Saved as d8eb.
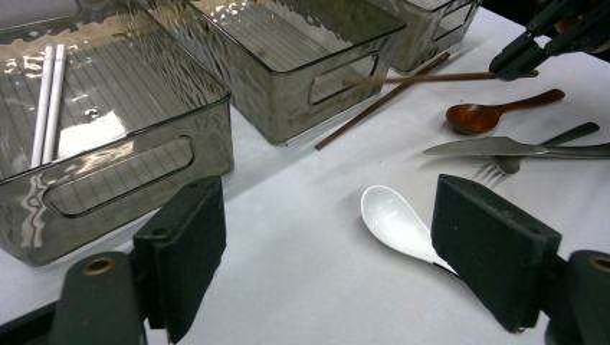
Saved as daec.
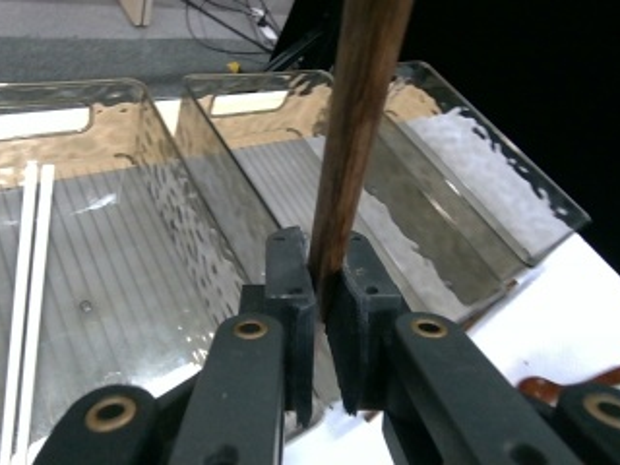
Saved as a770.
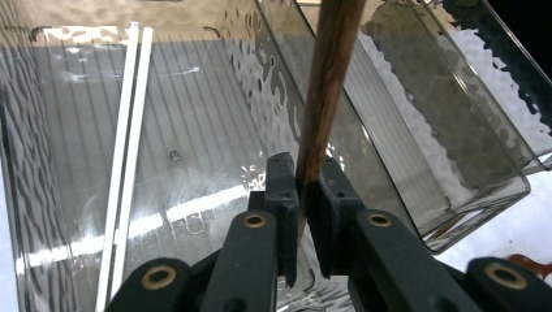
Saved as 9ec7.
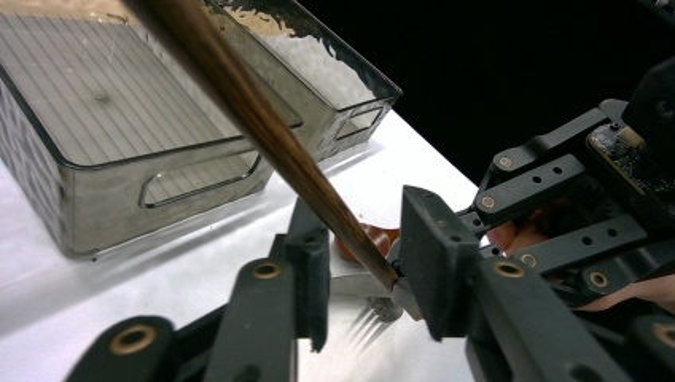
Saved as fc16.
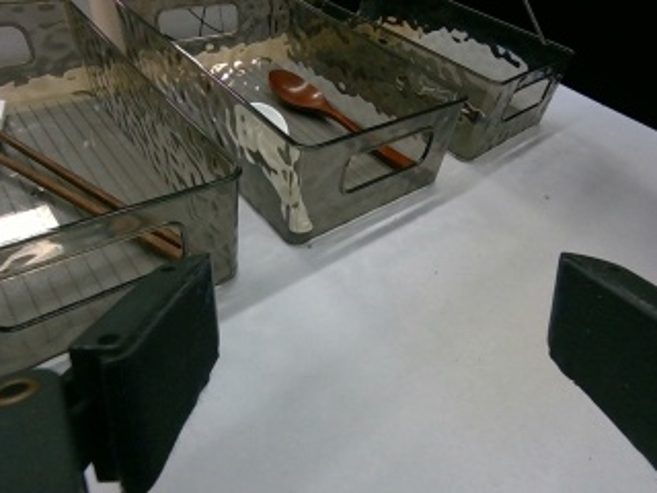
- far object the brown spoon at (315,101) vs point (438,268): The brown spoon at (315,101).
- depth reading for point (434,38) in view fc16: 528 millimeters.
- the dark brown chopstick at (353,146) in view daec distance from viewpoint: 67 millimeters.
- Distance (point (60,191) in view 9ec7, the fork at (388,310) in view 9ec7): 225 millimeters.
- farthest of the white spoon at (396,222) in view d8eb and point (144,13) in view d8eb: Point (144,13) in view d8eb.
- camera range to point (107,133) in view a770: 201 millimeters.
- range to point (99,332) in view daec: 256 millimeters.
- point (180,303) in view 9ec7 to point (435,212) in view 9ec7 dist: 178 millimeters.
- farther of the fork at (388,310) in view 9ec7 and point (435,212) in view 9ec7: The fork at (388,310) in view 9ec7.
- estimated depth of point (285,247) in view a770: 77 millimeters.
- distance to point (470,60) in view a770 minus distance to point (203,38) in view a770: 153 millimeters.
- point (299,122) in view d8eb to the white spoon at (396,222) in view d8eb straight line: 118 millimeters.
